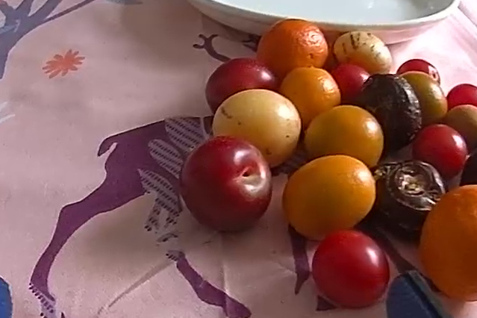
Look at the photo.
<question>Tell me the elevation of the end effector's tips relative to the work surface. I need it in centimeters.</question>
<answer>~5.3 centimetres.</answer>
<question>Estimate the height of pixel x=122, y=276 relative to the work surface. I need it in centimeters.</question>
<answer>~0.0 centimetres.</answer>
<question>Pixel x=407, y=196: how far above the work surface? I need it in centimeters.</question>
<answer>~1.9 centimetres.</answer>
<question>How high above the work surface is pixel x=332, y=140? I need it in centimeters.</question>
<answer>~2.4 centimetres.</answer>
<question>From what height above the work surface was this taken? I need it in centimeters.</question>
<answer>~16.5 centimetres.</answer>
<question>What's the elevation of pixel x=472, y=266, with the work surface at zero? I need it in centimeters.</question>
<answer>~3.0 centimetres.</answer>
